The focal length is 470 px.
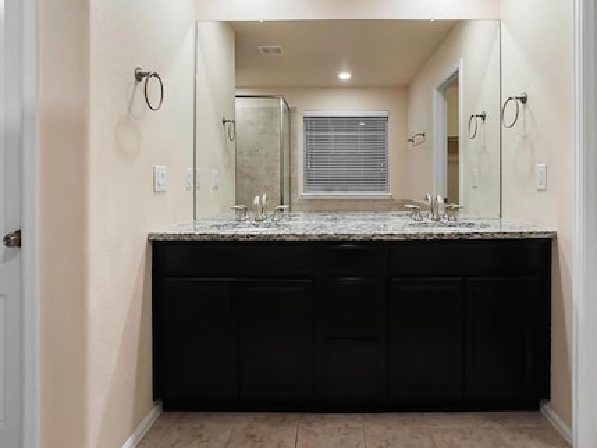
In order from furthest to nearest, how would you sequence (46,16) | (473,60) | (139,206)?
1. (473,60)
2. (139,206)
3. (46,16)

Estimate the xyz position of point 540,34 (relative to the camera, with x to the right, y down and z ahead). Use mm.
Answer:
(1176, -923, 2158)

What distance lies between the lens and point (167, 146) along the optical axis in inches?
95.3

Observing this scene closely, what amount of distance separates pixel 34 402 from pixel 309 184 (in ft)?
5.83

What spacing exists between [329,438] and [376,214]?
1.38 metres

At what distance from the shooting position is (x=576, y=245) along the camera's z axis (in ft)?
6.07

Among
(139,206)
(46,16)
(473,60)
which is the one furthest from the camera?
(473,60)

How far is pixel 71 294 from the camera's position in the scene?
65.5 inches

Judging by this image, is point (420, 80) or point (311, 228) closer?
point (311, 228)

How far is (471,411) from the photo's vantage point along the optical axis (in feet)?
7.37

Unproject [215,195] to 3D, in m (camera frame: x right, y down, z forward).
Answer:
(-0.50, -0.17, 2.87)

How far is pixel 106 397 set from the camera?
5.99ft

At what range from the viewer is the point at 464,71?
9.02ft

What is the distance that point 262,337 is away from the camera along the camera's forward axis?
88.7 inches

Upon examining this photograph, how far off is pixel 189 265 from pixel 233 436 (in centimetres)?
80

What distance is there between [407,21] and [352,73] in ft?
1.43

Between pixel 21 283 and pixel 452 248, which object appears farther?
pixel 452 248

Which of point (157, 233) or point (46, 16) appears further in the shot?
point (157, 233)

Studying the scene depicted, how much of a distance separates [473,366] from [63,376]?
5.63ft

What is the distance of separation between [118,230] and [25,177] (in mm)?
377

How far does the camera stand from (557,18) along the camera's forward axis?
1.98 m

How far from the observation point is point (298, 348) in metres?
2.24

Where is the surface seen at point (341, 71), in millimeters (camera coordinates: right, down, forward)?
(270, -941, 2847)
